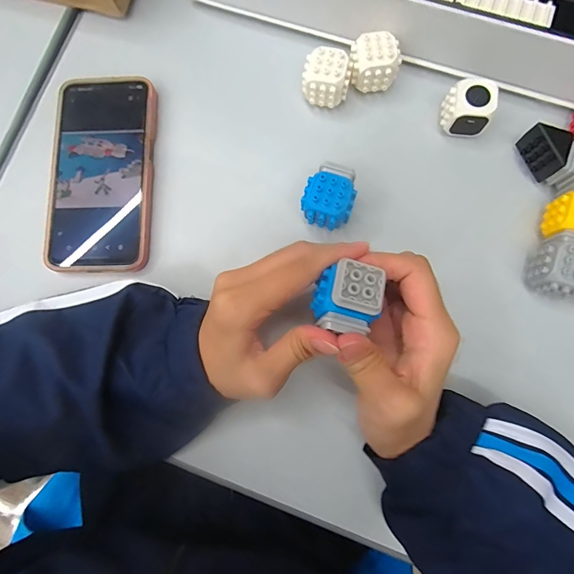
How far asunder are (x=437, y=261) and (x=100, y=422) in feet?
0.887

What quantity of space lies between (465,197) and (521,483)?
8.26 inches

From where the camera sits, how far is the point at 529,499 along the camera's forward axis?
206 millimetres

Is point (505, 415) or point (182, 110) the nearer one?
point (505, 415)

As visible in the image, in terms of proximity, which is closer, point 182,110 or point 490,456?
point 490,456

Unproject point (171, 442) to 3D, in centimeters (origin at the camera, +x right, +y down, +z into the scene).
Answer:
(-8.5, 11.4, 26.7)

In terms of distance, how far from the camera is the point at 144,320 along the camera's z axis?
24.9cm

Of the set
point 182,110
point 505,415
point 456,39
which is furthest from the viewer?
point 182,110

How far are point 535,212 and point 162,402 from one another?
31.1cm

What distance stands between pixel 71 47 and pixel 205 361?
329 mm

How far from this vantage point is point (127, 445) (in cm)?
25.1

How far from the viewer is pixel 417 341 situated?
0.198m

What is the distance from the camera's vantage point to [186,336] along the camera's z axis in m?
0.237

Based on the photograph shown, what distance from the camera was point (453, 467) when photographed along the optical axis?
0.665ft

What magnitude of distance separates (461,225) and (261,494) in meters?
0.262

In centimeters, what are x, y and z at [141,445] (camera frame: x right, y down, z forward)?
(-10.2, 11.1, 25.6)

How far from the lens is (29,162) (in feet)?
1.104

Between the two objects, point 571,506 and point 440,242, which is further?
point 440,242

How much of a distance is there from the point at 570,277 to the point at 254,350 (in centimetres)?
22.0

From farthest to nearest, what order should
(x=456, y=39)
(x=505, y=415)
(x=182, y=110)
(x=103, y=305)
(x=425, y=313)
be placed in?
(x=182, y=110), (x=456, y=39), (x=103, y=305), (x=505, y=415), (x=425, y=313)

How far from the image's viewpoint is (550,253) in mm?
257

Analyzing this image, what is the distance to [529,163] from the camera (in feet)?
0.940

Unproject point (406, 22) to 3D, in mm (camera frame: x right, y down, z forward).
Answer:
(92, -204, 282)
